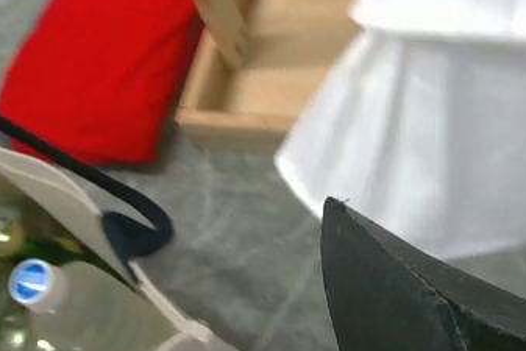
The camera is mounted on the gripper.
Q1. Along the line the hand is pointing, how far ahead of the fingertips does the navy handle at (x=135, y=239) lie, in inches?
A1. 3.6 in

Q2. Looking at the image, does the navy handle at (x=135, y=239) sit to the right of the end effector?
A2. nope

